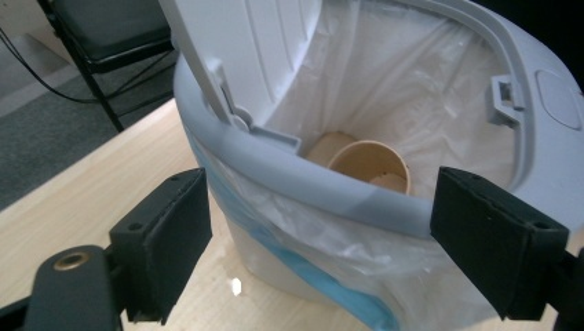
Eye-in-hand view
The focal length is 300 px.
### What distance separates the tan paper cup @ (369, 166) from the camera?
About 29.6 centimetres.

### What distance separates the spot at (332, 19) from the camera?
About 24.2 centimetres.

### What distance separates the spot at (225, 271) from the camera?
About 33.0 centimetres.

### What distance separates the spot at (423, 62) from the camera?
About 24.6 centimetres.

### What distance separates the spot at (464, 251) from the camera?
About 8.1 centimetres.

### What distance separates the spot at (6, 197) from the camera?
About 101.3 centimetres.

